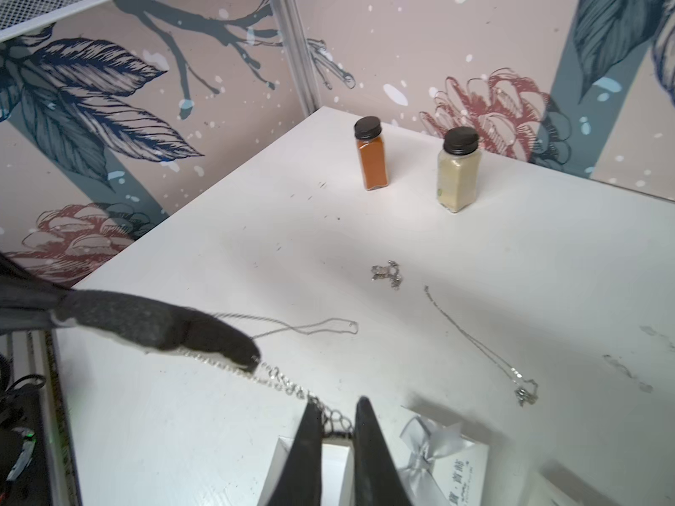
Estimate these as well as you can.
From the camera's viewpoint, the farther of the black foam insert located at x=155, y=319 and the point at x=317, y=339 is the point at x=317, y=339.
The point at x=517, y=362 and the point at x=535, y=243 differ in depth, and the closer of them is the point at x=517, y=362.
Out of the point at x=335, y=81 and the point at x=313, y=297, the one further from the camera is the point at x=335, y=81.
